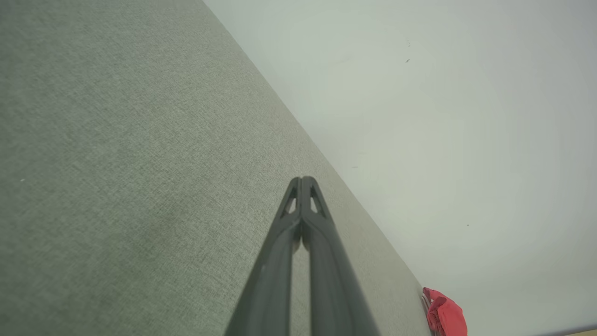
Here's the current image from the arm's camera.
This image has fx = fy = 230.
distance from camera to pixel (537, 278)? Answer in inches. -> About 31.1 inches.
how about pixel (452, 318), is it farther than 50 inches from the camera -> no
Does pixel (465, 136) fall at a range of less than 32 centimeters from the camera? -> no
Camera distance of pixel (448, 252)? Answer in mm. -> I'd say 793 millimeters.
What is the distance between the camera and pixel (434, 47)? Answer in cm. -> It's 50.3 centimeters away.
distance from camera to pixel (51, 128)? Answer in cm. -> Pixel (51, 128) sits about 13.2 centimeters away.
